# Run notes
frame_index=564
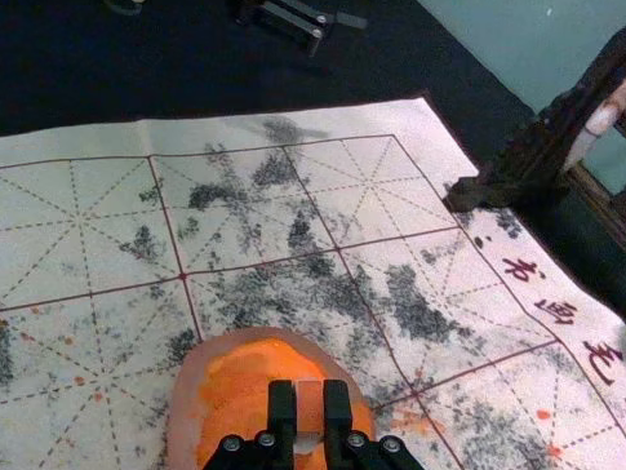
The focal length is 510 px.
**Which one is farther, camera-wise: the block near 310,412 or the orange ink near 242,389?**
The orange ink.

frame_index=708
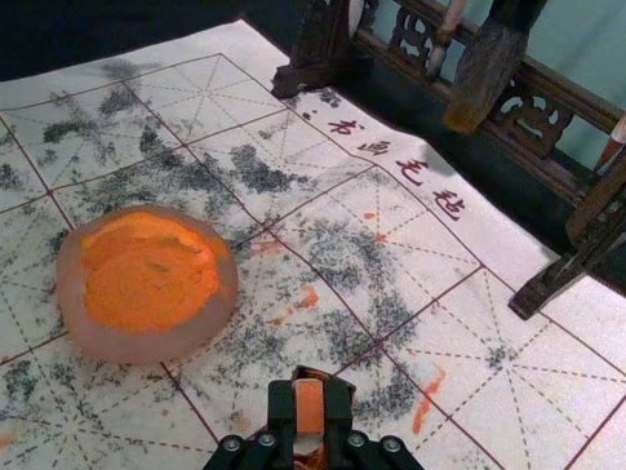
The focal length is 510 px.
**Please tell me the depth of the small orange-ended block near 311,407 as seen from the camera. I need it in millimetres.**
About 151 millimeters.

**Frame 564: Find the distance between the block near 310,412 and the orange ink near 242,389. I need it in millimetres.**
About 92 millimeters.

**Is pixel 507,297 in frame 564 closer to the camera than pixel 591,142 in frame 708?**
Yes.

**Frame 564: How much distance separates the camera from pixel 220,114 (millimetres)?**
About 385 millimeters.

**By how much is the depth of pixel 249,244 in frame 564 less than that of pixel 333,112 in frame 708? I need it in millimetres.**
109 millimeters.

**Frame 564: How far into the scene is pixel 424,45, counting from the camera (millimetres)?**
About 532 millimeters.

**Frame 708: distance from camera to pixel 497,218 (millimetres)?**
About 356 millimeters.

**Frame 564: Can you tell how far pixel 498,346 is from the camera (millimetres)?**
About 296 millimeters.

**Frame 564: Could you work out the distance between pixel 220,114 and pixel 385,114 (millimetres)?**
About 141 millimeters.

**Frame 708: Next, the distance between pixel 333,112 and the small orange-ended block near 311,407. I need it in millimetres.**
About 307 millimeters.

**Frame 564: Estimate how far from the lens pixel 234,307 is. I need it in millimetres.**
About 278 millimeters.

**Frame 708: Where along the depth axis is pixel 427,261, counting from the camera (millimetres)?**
About 318 millimeters.

